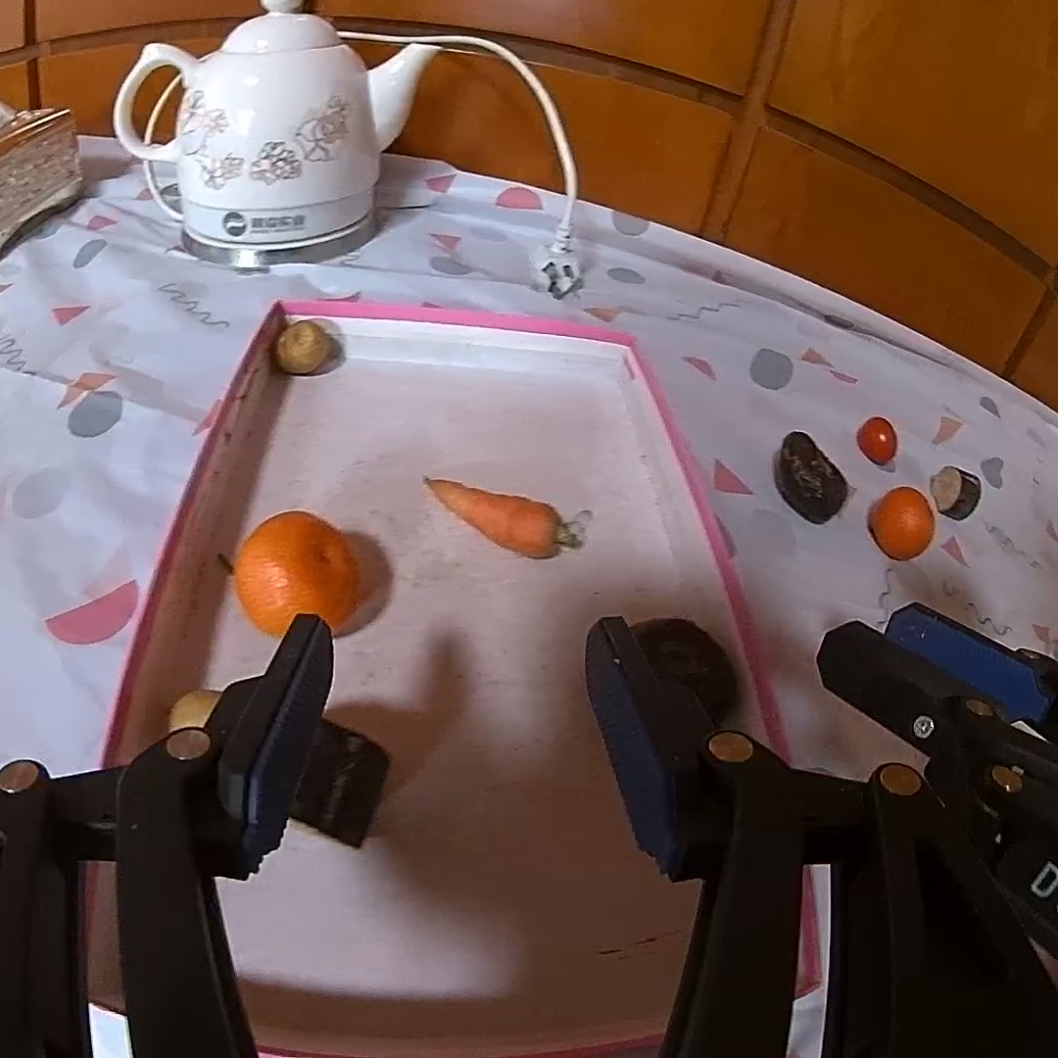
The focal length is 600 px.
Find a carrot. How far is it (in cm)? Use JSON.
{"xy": [497, 518], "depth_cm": 22.1}
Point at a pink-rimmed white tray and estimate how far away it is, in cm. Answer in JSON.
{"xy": [679, 468], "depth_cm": 24.1}
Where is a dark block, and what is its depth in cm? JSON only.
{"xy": [345, 786], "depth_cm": 12.8}
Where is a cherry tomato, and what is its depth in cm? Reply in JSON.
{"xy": [876, 440], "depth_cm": 32.2}
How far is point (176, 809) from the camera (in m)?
0.061
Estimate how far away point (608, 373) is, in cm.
31.3
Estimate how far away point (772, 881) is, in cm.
4.9
